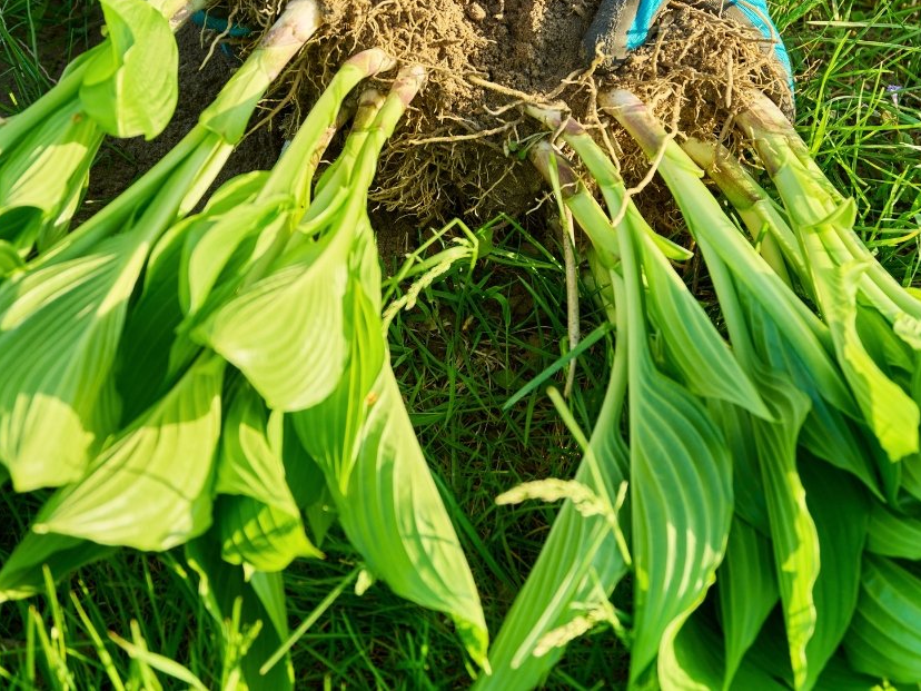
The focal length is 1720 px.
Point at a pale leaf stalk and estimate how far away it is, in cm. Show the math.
Position in the image: (208, 131)
Edge pixels: (72, 253), (318, 7)
Span in the image = sqrt((318 - 72)^2 + (253 - 7)^2) = 348 px
True span: about 18.5 cm
Depth = focal length * true span / span in the image = 1720 * 18.5 / 348 = 91.4 cm
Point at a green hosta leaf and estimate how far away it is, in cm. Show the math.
Position in the image: (567, 561)
Edge pixels: (517, 690), (621, 355)
Span in the image = sqrt((621 - 517)^2 + (690 - 355)^2) = 351 px
True span: about 16.5 cm
Depth = focal length * true span / span in the image = 1720 * 16.5 / 351 = 80.9 cm
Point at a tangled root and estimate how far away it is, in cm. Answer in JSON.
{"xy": [469, 3], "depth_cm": 104.4}
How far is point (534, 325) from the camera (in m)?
1.070
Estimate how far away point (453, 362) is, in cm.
103.9
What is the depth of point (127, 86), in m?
0.815
